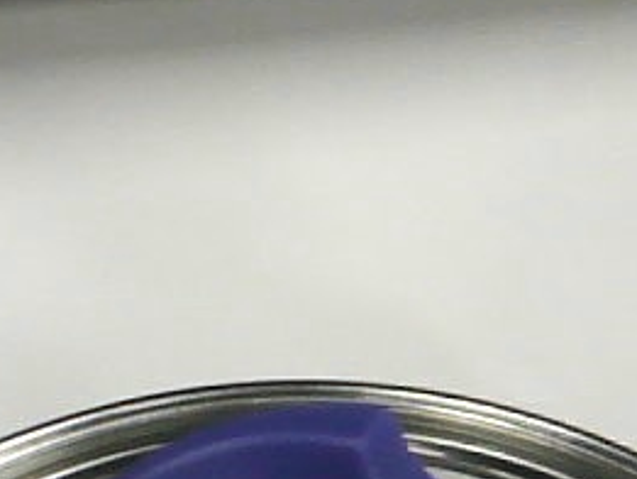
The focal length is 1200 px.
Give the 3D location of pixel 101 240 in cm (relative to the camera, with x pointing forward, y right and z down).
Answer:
(37.4, -6.7, 0.1)

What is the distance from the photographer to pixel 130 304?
1.269ft

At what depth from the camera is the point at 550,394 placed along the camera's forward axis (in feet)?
1.566

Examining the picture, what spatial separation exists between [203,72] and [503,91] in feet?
0.361

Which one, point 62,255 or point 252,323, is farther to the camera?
point 252,323

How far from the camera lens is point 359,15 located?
385mm

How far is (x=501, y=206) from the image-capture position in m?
0.435

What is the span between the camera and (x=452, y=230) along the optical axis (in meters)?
0.430

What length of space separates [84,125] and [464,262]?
15.0 centimetres

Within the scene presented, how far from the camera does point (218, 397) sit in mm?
186

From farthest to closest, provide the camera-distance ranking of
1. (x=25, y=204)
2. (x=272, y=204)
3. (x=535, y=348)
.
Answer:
(x=535, y=348)
(x=272, y=204)
(x=25, y=204)

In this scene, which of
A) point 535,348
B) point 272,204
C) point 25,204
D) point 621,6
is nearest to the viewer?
point 25,204

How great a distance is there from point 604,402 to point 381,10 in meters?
0.199

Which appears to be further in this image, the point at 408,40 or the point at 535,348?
the point at 535,348

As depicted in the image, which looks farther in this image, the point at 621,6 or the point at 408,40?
the point at 621,6

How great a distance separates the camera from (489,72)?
1.354ft

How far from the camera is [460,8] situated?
399 millimetres

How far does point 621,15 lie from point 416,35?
8.2cm

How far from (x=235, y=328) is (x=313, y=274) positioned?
0.032 m

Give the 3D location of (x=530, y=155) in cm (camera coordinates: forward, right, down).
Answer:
(43.2, 7.6, -3.0)

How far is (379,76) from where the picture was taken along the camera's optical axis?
39.6 cm

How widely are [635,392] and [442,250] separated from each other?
127mm

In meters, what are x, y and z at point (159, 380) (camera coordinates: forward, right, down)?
(0.401, -0.053, 0.047)
